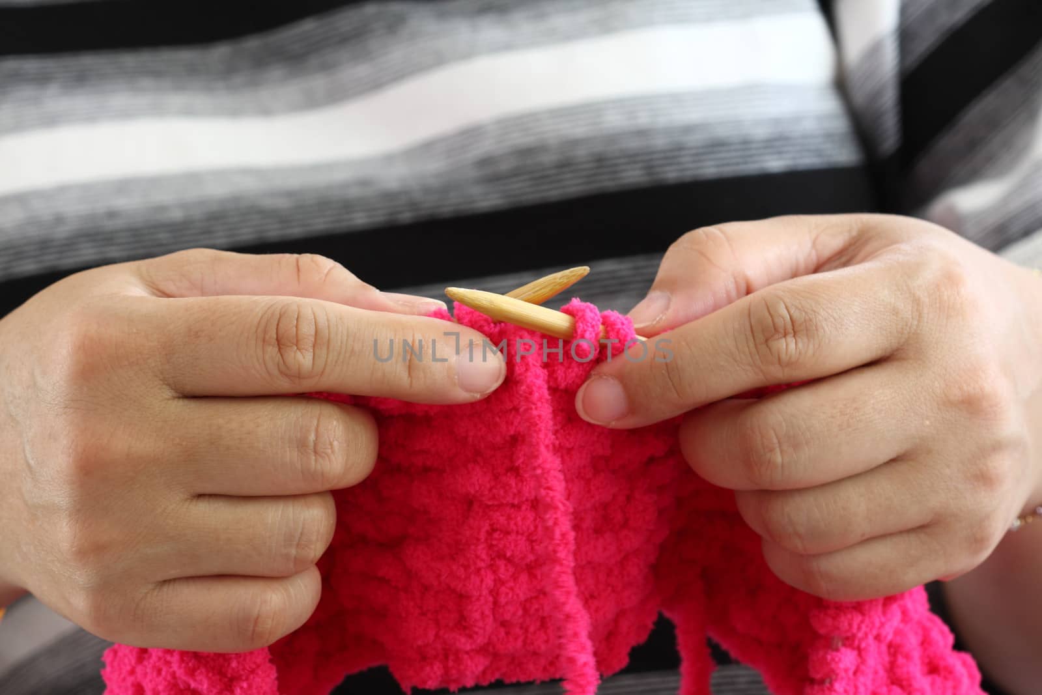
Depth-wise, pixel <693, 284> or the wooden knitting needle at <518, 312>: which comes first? wooden knitting needle at <518, 312>
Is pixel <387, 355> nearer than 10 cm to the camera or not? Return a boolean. false
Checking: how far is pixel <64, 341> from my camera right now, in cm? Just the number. 18.5
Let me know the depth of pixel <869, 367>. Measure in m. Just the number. 0.191
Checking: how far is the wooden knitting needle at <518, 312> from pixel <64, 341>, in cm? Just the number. 9.7
